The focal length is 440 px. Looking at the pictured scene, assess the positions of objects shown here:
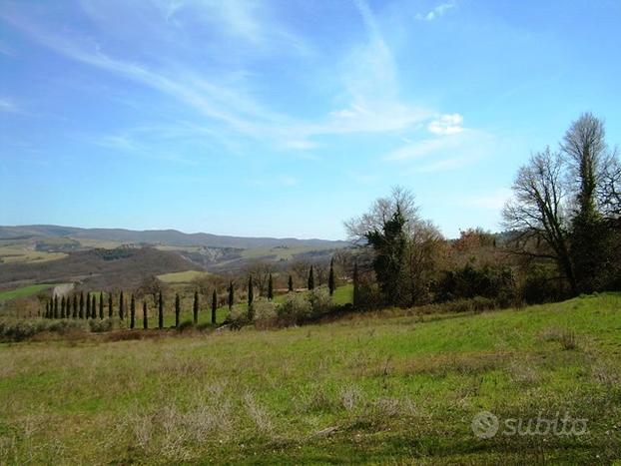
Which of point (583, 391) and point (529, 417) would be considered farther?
point (583, 391)

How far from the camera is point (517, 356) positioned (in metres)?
14.1

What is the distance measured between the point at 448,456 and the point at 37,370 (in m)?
24.5

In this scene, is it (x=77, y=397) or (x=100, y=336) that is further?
(x=100, y=336)

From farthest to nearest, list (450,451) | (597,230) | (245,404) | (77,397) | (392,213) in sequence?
(392,213), (597,230), (77,397), (245,404), (450,451)

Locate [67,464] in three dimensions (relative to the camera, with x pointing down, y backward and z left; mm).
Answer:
(4784, -9125, 5021)

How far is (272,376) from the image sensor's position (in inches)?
641

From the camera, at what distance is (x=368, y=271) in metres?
55.7

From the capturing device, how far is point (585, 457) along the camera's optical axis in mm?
5609

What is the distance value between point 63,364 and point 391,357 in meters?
19.0

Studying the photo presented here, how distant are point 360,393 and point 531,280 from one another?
1246 inches

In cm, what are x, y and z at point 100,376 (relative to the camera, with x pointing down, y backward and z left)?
(642, -1973, 939)

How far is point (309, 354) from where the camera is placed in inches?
810

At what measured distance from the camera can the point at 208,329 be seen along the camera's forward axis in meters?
58.3

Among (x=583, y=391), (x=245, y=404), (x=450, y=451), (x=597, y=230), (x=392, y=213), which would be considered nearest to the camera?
(x=450, y=451)

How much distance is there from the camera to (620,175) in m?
35.0

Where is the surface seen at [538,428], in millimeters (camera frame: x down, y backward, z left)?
(3075, -6941, -3585)

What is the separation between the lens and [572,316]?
20422 mm

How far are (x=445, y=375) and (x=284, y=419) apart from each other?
5.20 meters

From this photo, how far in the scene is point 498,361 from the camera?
1348 centimetres

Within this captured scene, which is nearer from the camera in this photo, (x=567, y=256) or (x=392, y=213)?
(x=567, y=256)

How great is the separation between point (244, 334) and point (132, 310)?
157 ft

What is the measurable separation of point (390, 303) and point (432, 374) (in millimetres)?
38754
